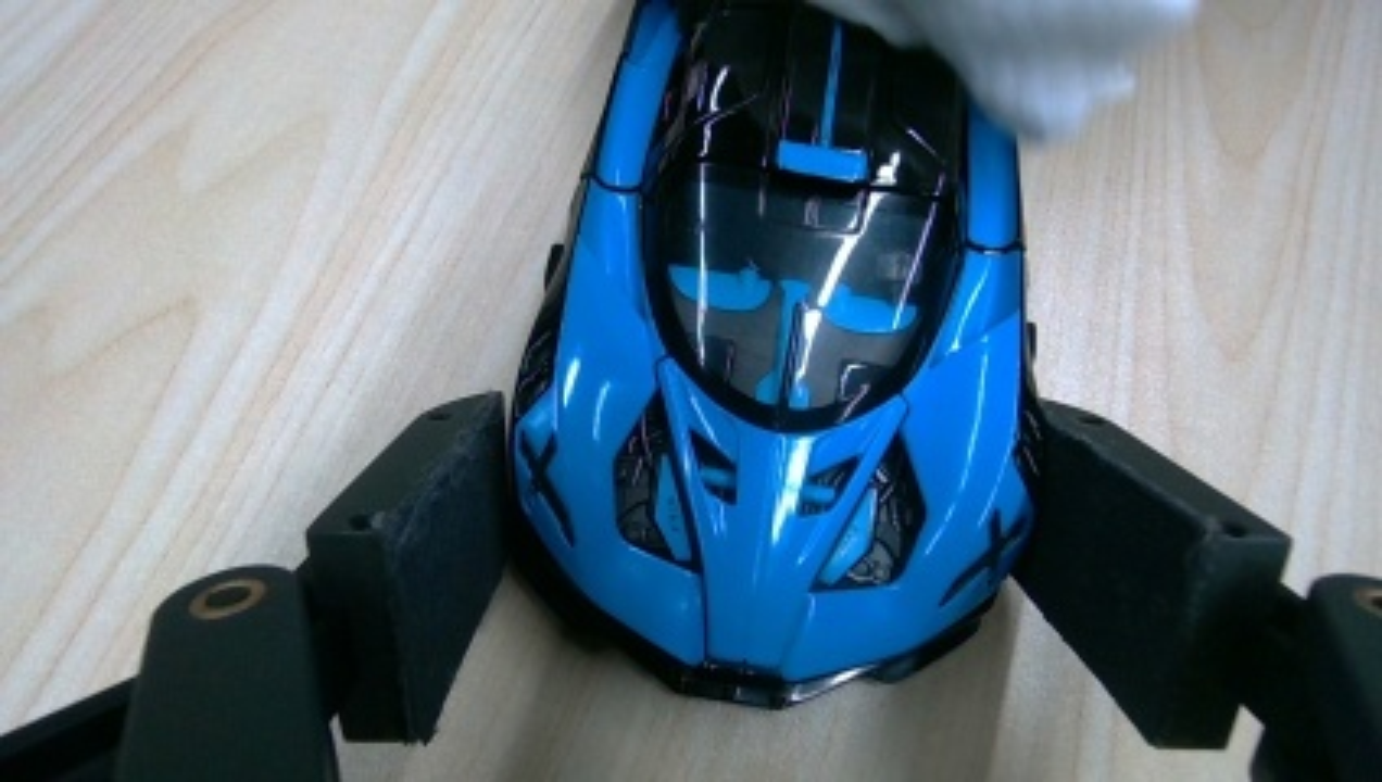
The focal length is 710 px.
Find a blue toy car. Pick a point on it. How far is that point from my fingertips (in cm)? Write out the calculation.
Where the fingertips would meet: pixel (751, 438), depth ≈ 11.4 cm
Blue toy car: pixel (774, 441), depth ≈ 7.8 cm
Forward = object depth − fingertip depth = 7.8 − 11.4 = -3.6 cm
Right of the fingertips ≈ 0.0 cm
Down from the fingertips ≈ -0.2 cm
Total distance = √(forward² + right² + down²) = √((-3.6)² + 0.0² + (-0.2)²) = 3.6 cm
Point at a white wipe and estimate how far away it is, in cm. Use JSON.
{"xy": [1038, 53], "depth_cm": 8.9}
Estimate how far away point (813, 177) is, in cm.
8.3
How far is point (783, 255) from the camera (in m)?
0.08
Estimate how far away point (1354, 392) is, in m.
0.12
